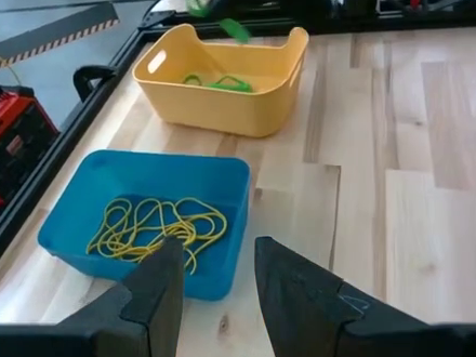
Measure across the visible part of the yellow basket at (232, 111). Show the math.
True size ≈ 20.5 cm
Edges: (134, 77), (297, 83)
Size in pixels = √((297 − 134)² + (83 − 77)²) = 163 px
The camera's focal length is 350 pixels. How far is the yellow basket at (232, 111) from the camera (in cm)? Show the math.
Distance from the camera = focal length × true size ÷ size in pixels = 350 × 20.5 ÷ 163 = 44.0 cm
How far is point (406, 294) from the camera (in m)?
0.289
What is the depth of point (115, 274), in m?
0.330
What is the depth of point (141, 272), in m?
0.080
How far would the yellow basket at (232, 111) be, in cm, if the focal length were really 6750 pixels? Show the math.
Distance from the camera = focal length × true size ÷ size in pixels = 6750 × 20.5 ÷ 163 = 848.9 cm
